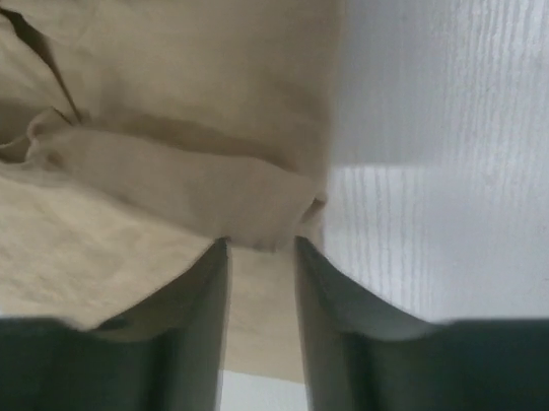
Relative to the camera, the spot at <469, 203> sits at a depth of 7.4 inches.
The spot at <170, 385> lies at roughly 2.2 inches from the camera.
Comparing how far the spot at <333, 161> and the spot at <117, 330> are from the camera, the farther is the spot at <333, 161>.
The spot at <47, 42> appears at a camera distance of 7.3 inches.
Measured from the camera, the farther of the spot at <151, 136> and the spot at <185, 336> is the spot at <151, 136>.
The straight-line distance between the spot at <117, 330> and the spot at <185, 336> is 0.5 inches.
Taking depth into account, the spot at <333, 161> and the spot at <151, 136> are 3.7 inches apart.
